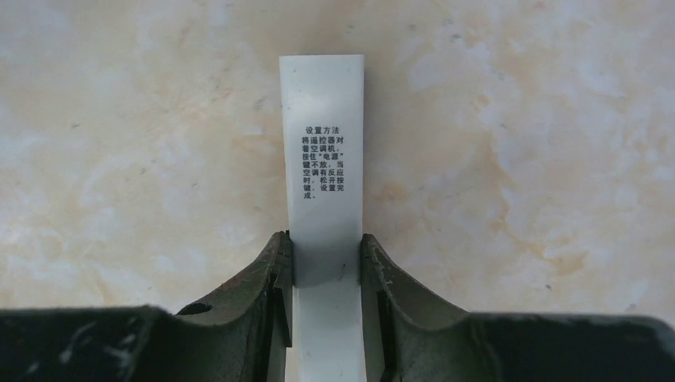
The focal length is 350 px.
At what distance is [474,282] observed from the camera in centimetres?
18.6

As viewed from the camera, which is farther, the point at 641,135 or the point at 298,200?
the point at 641,135

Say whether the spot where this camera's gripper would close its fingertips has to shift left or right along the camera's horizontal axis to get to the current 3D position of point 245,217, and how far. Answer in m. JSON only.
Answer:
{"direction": "left", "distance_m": 0.039}

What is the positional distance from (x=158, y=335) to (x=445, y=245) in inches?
6.34

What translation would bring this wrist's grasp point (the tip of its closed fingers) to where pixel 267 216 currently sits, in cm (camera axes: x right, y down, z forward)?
(-2.9, -1.0, 1.2)

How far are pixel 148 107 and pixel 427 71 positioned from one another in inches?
4.68

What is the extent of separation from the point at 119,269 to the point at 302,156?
10.9 cm

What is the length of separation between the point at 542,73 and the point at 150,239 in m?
0.195

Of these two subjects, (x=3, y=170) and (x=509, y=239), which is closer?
(x=3, y=170)

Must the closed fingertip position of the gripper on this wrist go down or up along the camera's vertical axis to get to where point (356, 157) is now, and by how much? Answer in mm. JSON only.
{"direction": "up", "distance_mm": 33}

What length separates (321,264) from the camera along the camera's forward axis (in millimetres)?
140

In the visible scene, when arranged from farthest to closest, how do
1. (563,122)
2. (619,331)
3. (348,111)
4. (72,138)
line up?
1. (563,122)
2. (72,138)
3. (348,111)
4. (619,331)

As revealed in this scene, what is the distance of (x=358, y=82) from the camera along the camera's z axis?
0.119 metres

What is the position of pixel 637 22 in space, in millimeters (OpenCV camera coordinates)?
(135, -77, 154)

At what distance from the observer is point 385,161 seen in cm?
16.0

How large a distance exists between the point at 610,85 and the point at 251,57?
16.6cm

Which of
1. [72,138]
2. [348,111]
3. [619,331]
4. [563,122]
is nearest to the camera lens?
[619,331]

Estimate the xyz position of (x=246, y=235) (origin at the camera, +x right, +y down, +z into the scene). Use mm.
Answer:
(-43, 20, 163)

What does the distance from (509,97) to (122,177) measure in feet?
0.579

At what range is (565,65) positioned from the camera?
156 millimetres

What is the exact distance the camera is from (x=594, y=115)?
0.540 feet

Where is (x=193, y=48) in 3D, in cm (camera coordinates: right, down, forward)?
(-5.8, -5.8, 13.7)

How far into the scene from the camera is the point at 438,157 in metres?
0.162

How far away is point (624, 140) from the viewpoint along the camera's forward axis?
0.560 feet

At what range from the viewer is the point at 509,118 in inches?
6.31

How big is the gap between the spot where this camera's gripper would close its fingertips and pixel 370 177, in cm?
3.6

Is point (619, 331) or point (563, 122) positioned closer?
point (619, 331)
